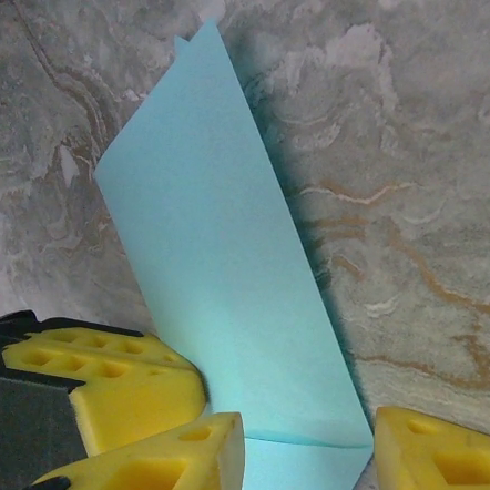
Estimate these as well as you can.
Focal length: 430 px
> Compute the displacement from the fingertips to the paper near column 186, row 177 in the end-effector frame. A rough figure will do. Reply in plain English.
Looks like 3 centimeters to the left, 4 centimeters up and 5 centimeters forward.
